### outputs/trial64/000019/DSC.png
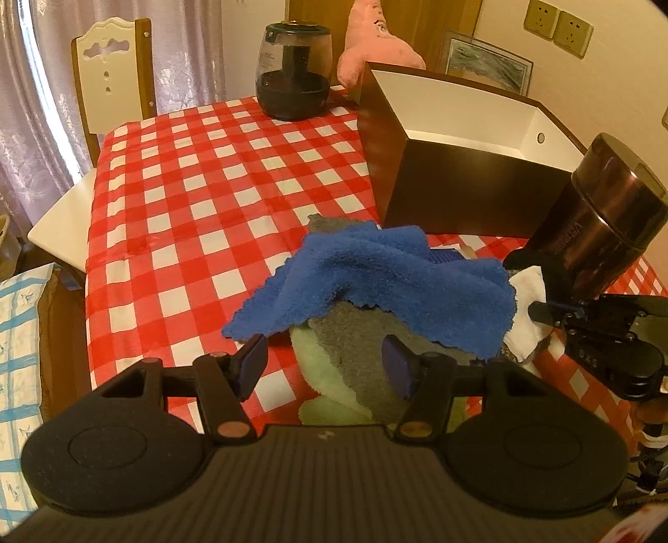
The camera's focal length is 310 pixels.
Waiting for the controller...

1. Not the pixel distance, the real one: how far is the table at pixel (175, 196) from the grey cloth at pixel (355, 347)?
Roughly 0.289 meters
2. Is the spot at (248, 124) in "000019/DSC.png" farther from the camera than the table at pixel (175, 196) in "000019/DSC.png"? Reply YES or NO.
YES
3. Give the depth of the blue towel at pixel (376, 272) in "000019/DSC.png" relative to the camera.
Roughly 0.217 meters
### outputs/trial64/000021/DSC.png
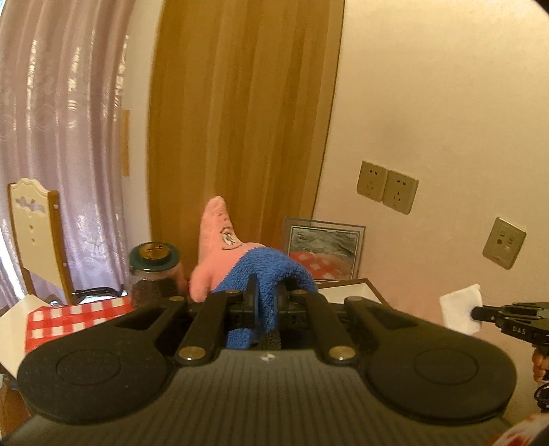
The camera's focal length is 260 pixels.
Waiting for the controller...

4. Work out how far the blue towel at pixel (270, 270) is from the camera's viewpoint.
Roughly 0.130 meters
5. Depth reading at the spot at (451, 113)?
Roughly 0.426 meters
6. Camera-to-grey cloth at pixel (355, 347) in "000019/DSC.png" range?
Roughly 0.196 meters
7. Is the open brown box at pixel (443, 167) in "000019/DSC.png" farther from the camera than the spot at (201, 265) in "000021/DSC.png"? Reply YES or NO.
NO
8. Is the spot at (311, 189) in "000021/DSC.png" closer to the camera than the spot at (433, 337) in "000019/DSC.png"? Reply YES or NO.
NO
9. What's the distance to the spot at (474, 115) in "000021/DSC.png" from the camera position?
Roughly 0.381 meters
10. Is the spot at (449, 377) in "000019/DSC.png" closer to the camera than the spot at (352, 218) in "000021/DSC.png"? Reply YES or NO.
YES
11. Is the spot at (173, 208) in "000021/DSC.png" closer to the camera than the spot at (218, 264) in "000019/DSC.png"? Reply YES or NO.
NO
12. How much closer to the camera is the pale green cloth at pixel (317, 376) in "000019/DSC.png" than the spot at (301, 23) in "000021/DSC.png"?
0.317 meters
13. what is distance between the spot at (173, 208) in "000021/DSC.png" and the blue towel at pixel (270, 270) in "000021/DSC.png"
Roughly 0.460 meters
